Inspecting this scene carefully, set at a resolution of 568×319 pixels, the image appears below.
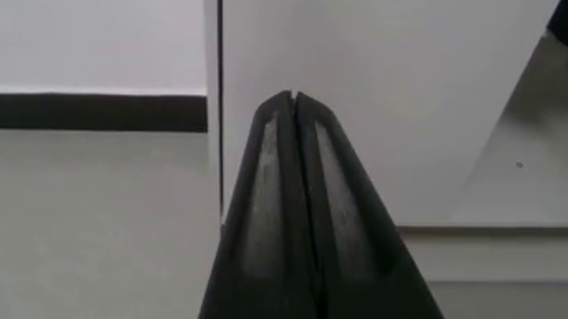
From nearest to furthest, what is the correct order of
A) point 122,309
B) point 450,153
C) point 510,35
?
point 510,35
point 450,153
point 122,309

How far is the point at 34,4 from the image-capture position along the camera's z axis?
590mm

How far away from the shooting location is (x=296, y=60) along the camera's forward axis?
0.38m

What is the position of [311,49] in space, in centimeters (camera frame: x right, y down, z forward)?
(1.8, -7.6, 37.3)

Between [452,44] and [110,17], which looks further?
[110,17]

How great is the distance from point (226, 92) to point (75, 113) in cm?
37.1

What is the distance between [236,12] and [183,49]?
317 mm

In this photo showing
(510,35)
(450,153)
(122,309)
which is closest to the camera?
(510,35)

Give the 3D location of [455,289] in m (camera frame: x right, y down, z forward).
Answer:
(0.204, 0.156, 0.668)

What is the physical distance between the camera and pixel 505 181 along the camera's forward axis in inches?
23.65

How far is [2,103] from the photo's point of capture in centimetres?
66.8

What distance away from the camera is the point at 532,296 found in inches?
26.71

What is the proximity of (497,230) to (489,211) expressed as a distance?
140 mm

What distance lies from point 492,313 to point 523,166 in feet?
0.59

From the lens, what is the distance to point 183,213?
26.10 inches

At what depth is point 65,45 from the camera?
629 millimetres

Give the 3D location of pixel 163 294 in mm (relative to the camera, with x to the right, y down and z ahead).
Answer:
(-135, 151, 603)

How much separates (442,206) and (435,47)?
202mm

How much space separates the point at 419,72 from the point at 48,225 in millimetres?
472

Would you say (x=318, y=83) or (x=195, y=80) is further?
(x=195, y=80)

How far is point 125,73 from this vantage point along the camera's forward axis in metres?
0.66

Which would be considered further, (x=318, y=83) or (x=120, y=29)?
(x=120, y=29)

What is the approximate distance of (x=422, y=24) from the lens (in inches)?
14.42
